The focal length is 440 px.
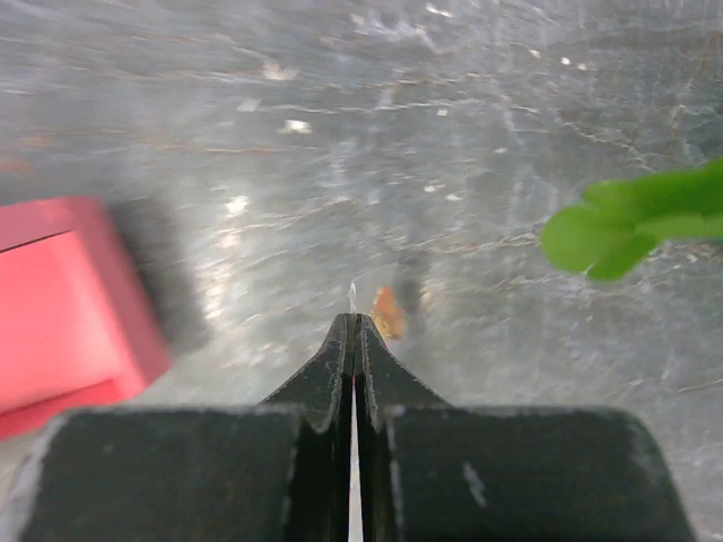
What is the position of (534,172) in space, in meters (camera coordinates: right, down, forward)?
(0.076, -0.043, 0.192)

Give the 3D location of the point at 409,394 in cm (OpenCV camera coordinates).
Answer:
(0.9, 2.3, 8.4)

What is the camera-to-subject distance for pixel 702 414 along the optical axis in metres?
0.203

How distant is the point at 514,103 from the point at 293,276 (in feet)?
0.403

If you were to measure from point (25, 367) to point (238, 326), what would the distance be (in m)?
0.092

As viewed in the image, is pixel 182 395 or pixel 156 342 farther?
pixel 182 395

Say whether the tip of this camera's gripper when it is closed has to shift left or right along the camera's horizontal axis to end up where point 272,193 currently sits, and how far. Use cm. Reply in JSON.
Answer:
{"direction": "left", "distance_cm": 3.7}

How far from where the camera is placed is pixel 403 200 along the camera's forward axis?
196 mm

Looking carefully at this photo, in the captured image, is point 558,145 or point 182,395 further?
point 182,395

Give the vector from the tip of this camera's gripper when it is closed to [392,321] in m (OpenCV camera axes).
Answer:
(0.017, 0.004, 0.054)

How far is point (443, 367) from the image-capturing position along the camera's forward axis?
0.674 feet

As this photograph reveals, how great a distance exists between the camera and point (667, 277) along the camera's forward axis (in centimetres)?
19.5

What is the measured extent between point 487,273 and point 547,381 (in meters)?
0.058

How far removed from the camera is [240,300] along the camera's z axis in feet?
0.675

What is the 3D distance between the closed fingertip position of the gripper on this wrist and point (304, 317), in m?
0.061

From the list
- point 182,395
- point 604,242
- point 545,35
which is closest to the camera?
point 604,242

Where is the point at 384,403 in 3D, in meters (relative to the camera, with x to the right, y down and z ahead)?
(0.004, 0.024, 0.079)

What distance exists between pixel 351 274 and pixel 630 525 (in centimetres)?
17.5

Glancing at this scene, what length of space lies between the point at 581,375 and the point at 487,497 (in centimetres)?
19.9

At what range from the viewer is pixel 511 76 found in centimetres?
18.7

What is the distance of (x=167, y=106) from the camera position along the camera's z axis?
19.5 cm

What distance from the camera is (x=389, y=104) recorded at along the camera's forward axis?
0.626ft

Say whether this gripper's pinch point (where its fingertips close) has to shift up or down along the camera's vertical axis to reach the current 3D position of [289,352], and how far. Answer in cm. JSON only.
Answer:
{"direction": "down", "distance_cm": 2.0}

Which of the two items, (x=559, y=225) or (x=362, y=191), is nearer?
(x=559, y=225)

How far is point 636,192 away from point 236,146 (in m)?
0.155

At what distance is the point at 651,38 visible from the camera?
0.598 ft

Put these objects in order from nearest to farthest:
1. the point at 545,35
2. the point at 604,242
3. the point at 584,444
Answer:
the point at 584,444
the point at 604,242
the point at 545,35
